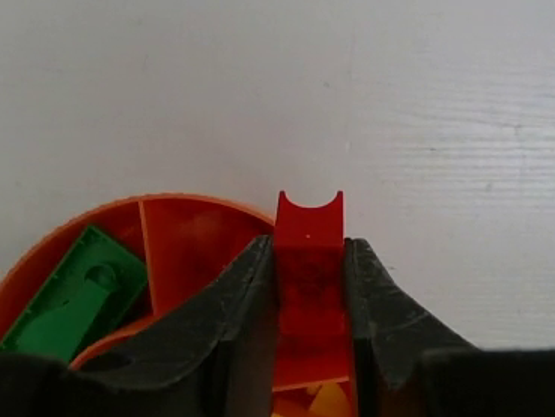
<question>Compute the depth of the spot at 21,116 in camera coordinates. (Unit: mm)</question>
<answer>about 317 mm</answer>
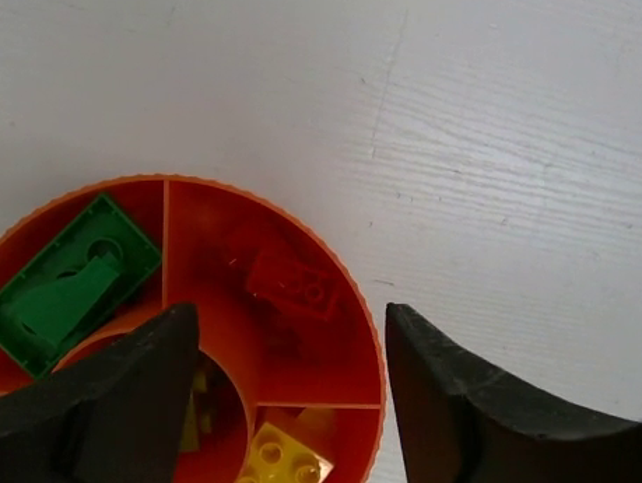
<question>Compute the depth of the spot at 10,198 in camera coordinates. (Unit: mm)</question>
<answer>about 260 mm</answer>
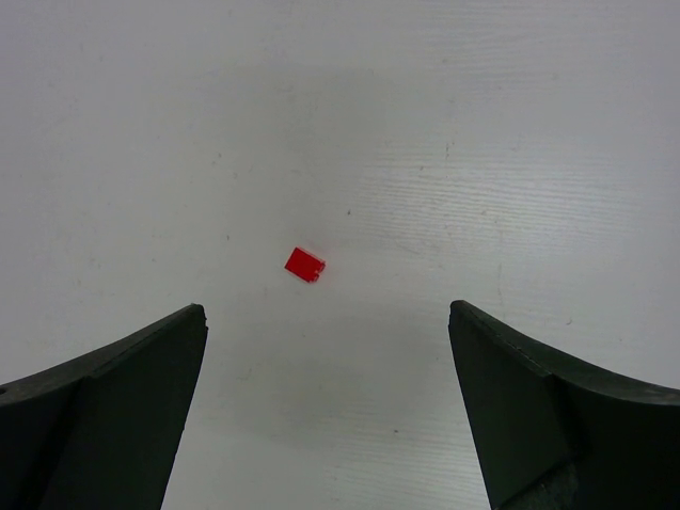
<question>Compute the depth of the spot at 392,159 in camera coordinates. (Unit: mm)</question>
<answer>about 279 mm</answer>
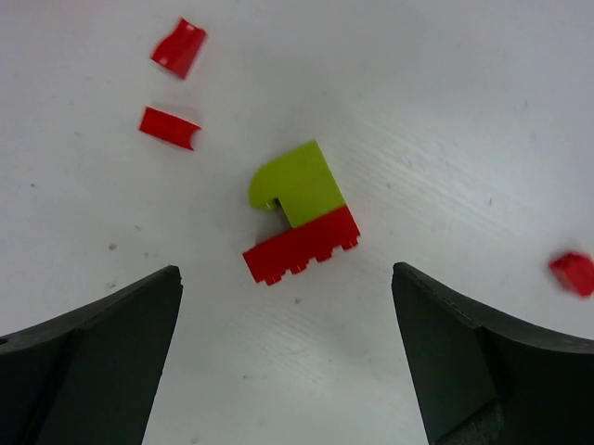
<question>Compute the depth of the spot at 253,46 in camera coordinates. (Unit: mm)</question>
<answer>about 224 mm</answer>
